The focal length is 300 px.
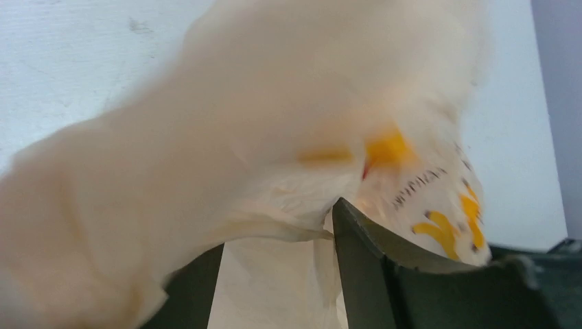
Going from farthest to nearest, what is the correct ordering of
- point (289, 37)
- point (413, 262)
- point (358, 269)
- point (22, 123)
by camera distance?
point (289, 37) → point (22, 123) → point (358, 269) → point (413, 262)

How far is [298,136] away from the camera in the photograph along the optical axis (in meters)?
0.317

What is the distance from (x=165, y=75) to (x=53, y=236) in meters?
0.165

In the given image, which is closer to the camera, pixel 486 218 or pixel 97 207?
pixel 97 207

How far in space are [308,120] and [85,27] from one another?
21.7cm

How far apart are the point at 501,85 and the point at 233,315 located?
1.706 feet

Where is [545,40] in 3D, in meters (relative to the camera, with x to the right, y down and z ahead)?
(0.462, -0.231, 0.529)

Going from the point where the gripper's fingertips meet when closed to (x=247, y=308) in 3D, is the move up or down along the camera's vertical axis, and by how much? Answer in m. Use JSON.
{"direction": "down", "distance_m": 0.127}

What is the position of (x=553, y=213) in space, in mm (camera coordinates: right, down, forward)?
(481, 82, 534)

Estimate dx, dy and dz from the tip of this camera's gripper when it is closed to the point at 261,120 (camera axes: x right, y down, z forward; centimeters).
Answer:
(-2.4, -6.6, 15.4)

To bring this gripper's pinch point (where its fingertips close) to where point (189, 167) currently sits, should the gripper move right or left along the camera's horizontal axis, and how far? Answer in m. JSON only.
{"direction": "left", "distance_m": 0.087}

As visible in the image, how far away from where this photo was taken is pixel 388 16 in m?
0.377

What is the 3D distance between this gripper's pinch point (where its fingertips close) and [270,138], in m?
0.165

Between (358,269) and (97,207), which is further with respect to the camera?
(97,207)

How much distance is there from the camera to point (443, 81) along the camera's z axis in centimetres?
42.0

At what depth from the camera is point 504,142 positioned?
478mm

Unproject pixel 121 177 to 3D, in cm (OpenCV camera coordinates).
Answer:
(-14.5, 0.8, 25.6)

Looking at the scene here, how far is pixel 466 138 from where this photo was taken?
1.441ft

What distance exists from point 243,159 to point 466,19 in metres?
0.404

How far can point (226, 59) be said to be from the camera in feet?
0.961

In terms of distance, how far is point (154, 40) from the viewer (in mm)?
270

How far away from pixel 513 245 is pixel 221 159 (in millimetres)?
498

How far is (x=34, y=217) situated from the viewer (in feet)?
0.764

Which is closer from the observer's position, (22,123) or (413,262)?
(413,262)

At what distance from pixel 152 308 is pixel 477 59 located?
0.537 metres

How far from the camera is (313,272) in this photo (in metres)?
0.321

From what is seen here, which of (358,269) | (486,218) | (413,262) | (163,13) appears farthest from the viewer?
(486,218)
